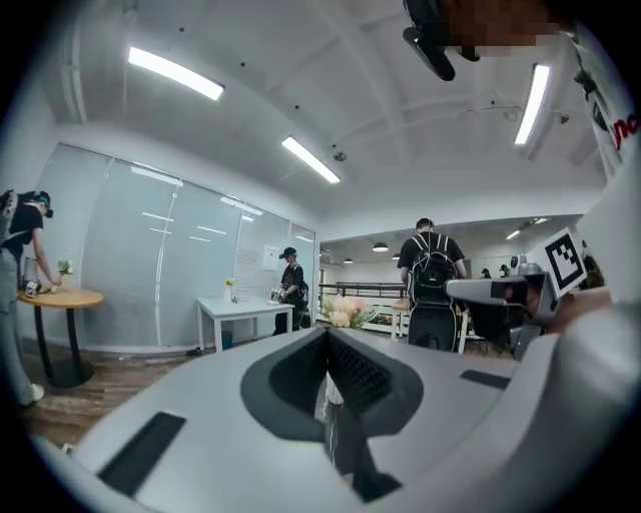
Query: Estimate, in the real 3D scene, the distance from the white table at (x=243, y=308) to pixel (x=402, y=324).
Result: The estimated distance from pixel (x=402, y=324) to the white table at (x=243, y=308) is 2.67 m.
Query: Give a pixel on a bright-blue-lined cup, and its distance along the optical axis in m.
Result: I don't see any bright-blue-lined cup in this image.
